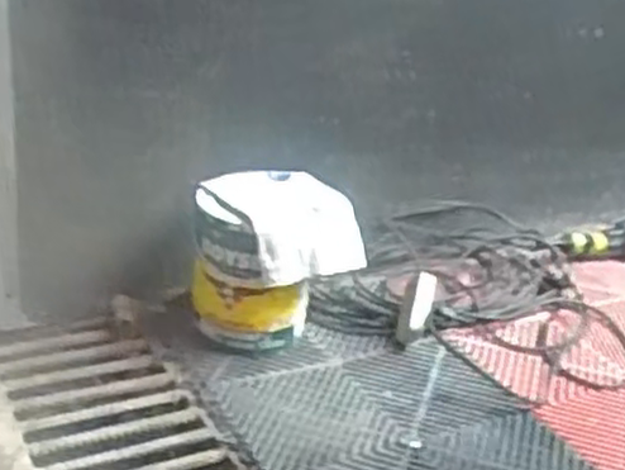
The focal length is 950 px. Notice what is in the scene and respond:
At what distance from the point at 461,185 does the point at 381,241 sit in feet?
0.579

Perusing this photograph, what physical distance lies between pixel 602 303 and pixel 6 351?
951 millimetres

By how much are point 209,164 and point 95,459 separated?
0.517m

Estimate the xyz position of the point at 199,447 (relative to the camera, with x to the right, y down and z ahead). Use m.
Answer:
(-0.143, 0.269, 1.194)

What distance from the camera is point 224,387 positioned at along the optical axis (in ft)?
4.257

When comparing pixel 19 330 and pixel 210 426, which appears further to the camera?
pixel 19 330

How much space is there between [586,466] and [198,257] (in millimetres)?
592

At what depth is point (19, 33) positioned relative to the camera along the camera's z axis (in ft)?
4.282

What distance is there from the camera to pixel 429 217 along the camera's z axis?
1.683 m

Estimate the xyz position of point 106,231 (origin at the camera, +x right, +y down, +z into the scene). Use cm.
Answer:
(-30.6, -0.6, 141.2)

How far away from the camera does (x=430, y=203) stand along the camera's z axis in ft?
5.486

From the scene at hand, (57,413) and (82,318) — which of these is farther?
(82,318)

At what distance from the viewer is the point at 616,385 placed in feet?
4.530

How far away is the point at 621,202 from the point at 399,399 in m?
0.951

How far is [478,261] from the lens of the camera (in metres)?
1.660

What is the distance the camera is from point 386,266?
165.9cm

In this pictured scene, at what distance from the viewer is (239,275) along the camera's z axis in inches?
52.02

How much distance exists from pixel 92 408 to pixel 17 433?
10.8 centimetres

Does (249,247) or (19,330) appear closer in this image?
(249,247)

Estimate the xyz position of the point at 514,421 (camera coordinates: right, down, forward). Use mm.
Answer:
(272, 251, 1275)

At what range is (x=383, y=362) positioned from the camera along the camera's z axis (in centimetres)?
137.6
